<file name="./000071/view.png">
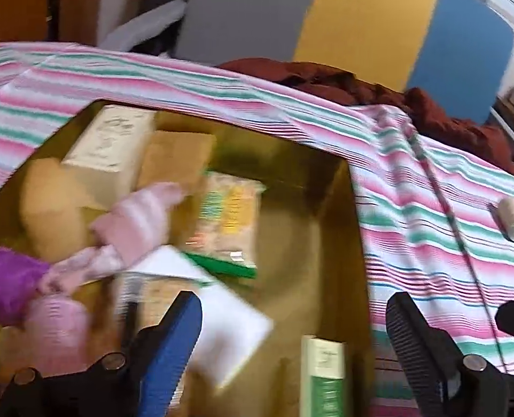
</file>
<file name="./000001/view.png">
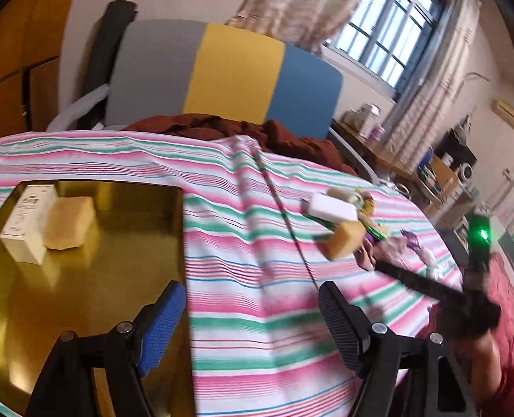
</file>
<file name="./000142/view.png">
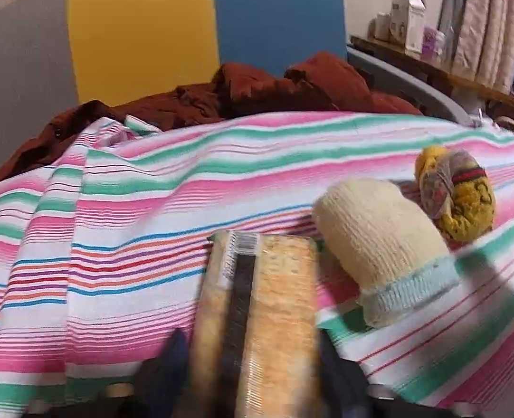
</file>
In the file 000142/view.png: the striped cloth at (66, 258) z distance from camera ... 14.4 cm.
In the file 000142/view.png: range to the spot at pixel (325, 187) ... 20.1 cm.
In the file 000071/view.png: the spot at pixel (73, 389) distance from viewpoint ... 6.7 cm.
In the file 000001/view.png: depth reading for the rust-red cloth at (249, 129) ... 85.6 cm.
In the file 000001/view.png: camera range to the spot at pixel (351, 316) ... 7.9 cm.
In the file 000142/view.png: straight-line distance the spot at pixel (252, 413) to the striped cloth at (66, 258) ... 13.4 cm.
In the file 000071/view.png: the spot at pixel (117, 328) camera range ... 16.1 cm.
